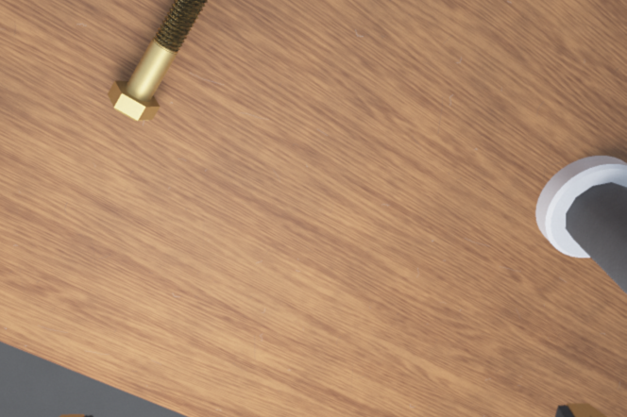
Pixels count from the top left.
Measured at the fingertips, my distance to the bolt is 31 cm.
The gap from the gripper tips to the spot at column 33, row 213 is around 40 cm.
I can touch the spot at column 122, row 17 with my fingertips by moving 12 cm left, 3 cm up and 32 cm forward.
